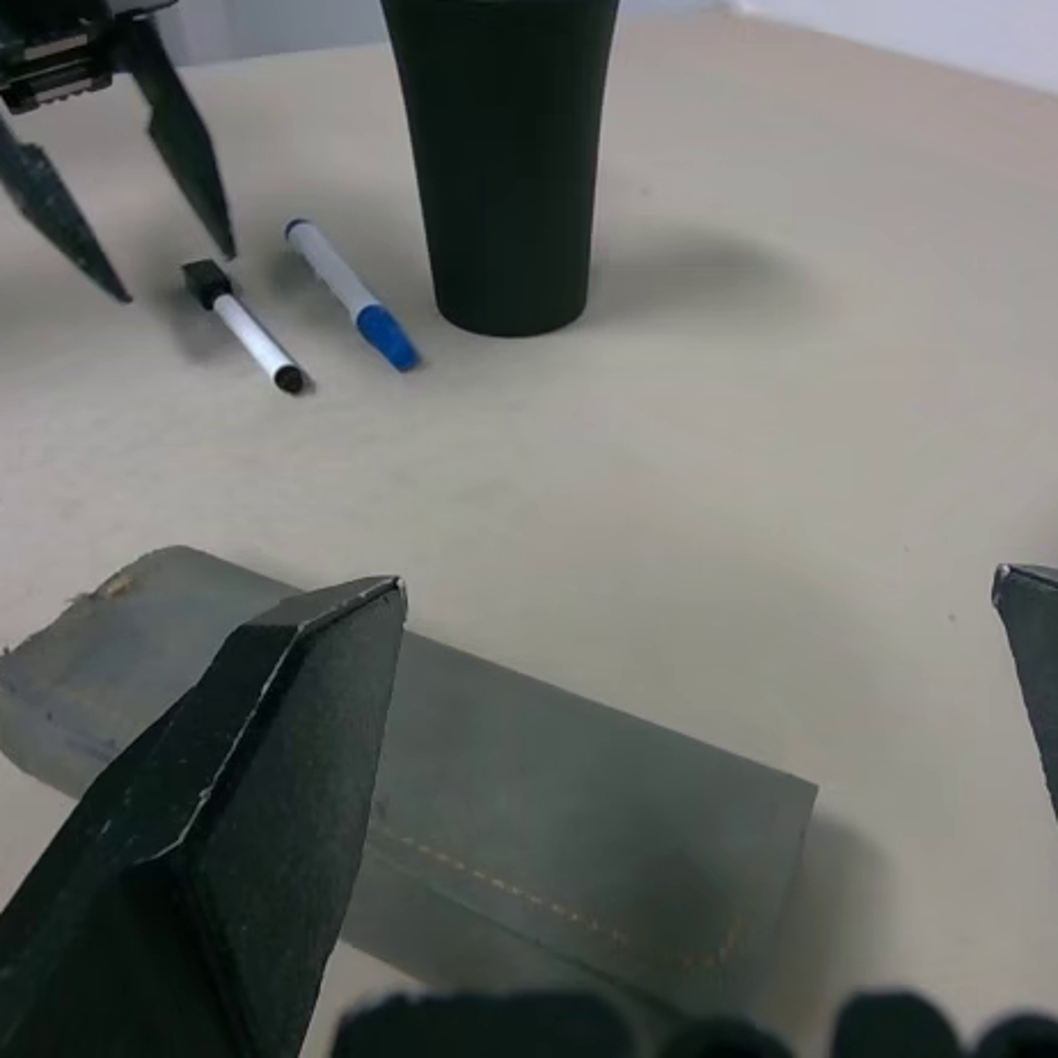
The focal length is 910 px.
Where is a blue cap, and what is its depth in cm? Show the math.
Location: (376, 324)
Opposite edges: (362, 310), (415, 364)
Size in pixels = sqrt((415 - 362)**2 + (364 - 310)**2) = 76 px
Physical size ~ 2.6 cm
Depth = focal length * physical size / size in pixels = 910 * 2.6 / 76 = 31.1 cm
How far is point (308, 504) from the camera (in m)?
0.253
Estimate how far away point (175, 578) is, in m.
0.188
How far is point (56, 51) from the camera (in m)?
0.269
